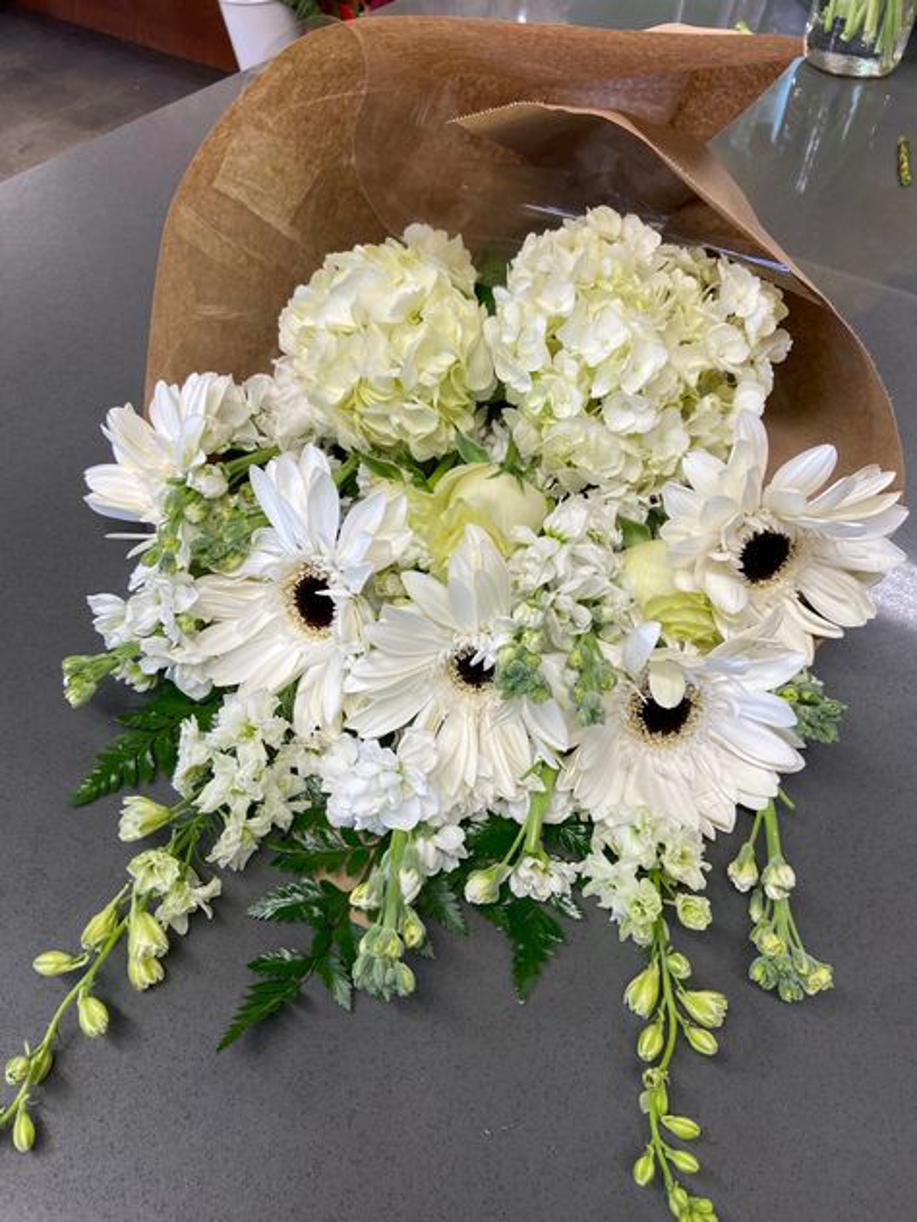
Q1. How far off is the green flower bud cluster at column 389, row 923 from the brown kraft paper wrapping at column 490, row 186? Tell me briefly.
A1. 37.8 cm

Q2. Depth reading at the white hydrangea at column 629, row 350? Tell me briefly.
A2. 74.3 cm or so.

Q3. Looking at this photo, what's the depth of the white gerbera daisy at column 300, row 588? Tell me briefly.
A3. The white gerbera daisy at column 300, row 588 sits about 79.3 cm away.

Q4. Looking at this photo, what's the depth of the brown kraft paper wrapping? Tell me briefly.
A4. Roughly 84.8 cm.

